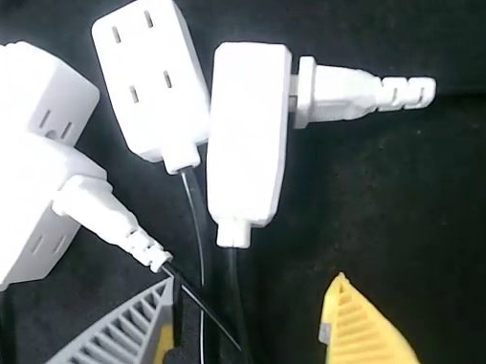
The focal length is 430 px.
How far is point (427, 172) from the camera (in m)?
0.130
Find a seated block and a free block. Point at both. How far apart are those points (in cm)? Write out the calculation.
Seated block: at (253, 124), depth ≈ 11.8 cm
Free block: at (152, 76), depth ≈ 14.0 cm
Gap across the image ≈ 3.6 cm
Depth gap = 14.0 − 11.8 = 2.2 cm
Total distance = √(gap across the image² + depth gap²) = √(3.6² + 2.2²) = 4.2 cm
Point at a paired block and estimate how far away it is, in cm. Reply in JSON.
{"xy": [23, 162], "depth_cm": 13.9}
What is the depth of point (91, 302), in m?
0.157
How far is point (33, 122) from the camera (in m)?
0.148
